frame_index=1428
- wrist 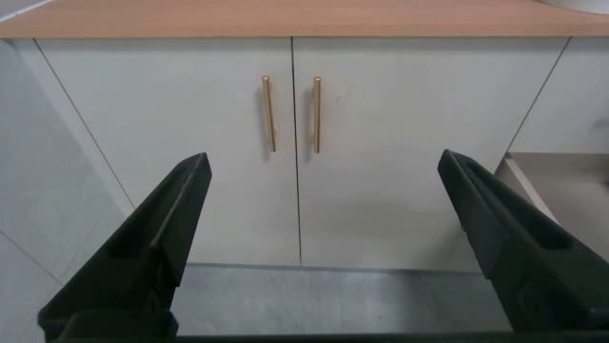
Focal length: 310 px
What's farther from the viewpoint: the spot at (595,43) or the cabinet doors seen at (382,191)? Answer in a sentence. I think the cabinet doors seen at (382,191).
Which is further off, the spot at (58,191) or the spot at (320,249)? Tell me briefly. the spot at (320,249)
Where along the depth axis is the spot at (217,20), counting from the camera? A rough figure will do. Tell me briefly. Close to 18 inches.
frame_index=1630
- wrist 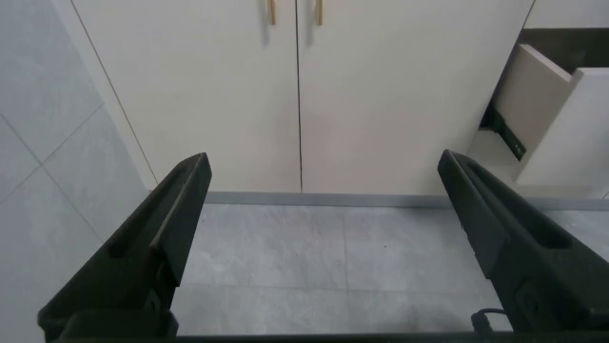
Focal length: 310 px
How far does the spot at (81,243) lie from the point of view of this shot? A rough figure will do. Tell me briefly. Close to 25 inches.
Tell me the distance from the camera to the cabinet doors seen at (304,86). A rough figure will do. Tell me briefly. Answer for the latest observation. Roughly 26 inches.
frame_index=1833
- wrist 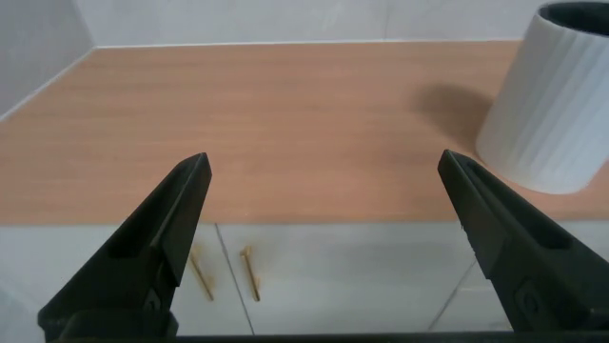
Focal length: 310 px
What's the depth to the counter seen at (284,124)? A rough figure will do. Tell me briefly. Looks like 22 inches.
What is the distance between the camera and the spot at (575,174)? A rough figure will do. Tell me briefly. 16 inches.
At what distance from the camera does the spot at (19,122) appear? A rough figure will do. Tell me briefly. 22 inches.
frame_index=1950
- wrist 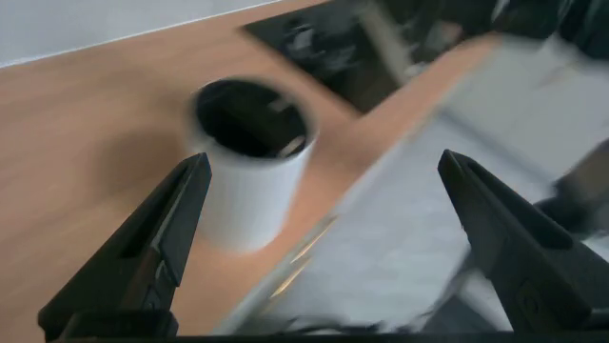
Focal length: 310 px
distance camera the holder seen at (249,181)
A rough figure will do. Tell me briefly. Roughly 13 inches.
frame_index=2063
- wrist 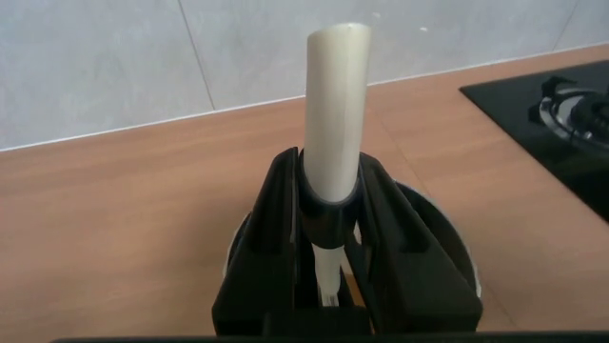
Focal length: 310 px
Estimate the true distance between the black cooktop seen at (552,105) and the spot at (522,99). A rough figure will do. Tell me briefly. Around 2 inches.
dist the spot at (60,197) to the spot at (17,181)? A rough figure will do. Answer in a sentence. It's about 4 inches.
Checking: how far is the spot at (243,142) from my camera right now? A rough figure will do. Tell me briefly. Depth: 23 inches.
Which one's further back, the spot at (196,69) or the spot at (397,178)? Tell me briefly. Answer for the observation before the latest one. The spot at (397,178), I'd say.
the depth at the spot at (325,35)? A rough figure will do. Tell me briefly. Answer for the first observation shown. 18 inches or so.
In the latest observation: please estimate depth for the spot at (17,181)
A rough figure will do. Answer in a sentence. The spot at (17,181) sits about 21 inches away.
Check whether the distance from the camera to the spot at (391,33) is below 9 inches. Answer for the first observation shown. nope
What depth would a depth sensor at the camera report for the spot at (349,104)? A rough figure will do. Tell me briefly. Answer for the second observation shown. Maybe 27 inches.
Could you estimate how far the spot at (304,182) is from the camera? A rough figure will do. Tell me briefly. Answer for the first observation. 27 inches.
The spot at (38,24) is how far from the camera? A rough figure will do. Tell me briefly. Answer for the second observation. 21 inches from the camera.
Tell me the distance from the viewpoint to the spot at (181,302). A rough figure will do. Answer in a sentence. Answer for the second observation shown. I'd estimate 31 inches.
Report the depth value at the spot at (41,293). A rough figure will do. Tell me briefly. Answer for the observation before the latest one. Roughly 14 inches.
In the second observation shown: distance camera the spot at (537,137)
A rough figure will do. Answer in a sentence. The camera is 22 inches from the spot at (537,137).
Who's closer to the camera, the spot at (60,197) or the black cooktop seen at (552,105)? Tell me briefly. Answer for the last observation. The spot at (60,197), by the look of it.
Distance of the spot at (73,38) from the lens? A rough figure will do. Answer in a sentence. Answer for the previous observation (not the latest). The depth is 25 inches.
